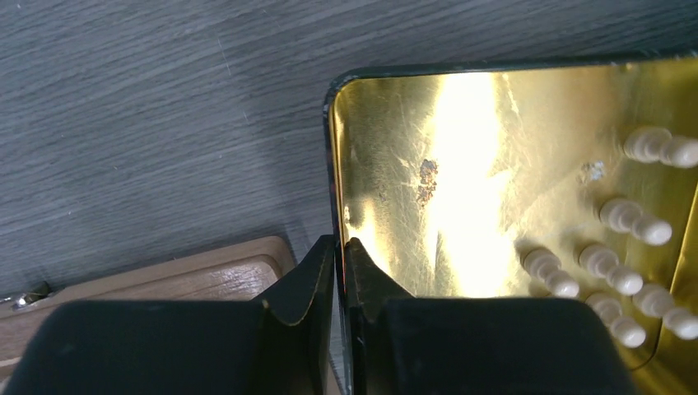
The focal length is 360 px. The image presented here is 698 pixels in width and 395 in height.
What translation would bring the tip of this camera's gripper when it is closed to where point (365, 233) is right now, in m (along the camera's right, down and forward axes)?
(0.014, -0.002, 0.030)

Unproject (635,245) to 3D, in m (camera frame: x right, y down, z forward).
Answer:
(0.150, 0.023, 0.181)

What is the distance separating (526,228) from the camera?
179 mm

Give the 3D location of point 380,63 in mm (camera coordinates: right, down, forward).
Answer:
(16, -62, 160)

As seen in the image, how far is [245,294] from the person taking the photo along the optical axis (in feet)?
0.563

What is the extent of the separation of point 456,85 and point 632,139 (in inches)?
3.38

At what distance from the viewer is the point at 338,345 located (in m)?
0.207

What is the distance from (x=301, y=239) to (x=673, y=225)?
189mm

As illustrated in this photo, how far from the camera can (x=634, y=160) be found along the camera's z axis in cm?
16.6

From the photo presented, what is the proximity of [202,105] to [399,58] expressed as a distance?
95 millimetres

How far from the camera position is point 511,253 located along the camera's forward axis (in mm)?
184

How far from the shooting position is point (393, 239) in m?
0.180

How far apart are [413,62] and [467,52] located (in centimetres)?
2.4

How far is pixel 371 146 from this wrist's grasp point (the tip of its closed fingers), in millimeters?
49

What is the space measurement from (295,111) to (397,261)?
0.090 meters

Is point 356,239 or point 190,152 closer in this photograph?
point 356,239

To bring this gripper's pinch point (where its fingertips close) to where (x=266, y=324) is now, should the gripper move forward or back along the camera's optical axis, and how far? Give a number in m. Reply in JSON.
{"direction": "back", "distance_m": 0.109}

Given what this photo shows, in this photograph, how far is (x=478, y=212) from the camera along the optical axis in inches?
6.97

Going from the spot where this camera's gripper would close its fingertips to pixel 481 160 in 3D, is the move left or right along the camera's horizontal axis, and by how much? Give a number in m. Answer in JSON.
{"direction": "right", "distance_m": 0.068}

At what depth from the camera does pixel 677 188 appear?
0.171 m

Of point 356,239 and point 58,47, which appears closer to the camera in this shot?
point 356,239

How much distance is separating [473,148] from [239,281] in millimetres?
127

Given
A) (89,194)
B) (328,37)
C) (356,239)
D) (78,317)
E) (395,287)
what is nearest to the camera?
(78,317)

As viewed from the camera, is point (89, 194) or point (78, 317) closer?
point (78, 317)

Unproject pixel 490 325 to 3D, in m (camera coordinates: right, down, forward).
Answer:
(0.013, 0.011, 0.032)

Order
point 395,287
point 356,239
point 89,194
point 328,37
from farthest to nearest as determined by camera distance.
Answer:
1. point 89,194
2. point 328,37
3. point 356,239
4. point 395,287

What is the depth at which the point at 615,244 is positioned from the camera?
181 mm
